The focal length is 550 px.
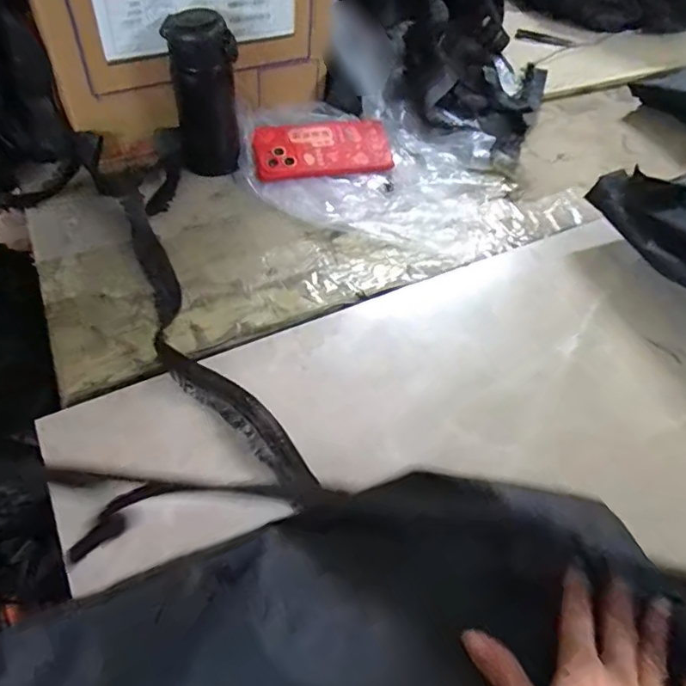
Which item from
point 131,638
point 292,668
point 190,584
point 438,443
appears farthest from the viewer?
point 438,443

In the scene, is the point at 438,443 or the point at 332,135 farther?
the point at 332,135

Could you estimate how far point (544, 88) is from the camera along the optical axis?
781 millimetres

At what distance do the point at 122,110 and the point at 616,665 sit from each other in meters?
0.64

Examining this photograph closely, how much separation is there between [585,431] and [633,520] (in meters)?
0.07

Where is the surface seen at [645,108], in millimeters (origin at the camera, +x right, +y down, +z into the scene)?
(449, -348, 793)

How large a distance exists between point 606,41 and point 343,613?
96.7cm

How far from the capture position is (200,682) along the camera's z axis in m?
0.28

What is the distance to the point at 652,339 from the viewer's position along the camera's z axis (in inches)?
20.30

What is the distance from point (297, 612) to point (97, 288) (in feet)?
1.11

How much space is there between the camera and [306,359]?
0.47 meters

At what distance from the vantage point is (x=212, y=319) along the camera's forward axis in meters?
0.51

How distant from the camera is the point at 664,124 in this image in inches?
30.34

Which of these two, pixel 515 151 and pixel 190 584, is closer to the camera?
pixel 190 584

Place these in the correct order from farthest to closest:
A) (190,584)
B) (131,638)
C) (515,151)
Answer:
1. (515,151)
2. (190,584)
3. (131,638)

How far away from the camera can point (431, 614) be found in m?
0.36

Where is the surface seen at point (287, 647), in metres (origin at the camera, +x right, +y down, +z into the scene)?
(-0.032, 0.174, 0.326)

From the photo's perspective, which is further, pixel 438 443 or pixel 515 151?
pixel 515 151

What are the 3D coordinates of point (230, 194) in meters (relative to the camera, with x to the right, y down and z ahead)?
(-0.127, -0.168, 0.613)

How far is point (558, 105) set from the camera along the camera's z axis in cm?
76.8

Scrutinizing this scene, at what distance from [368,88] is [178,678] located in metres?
0.65

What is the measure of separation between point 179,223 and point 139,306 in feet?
0.38

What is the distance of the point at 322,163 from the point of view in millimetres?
635
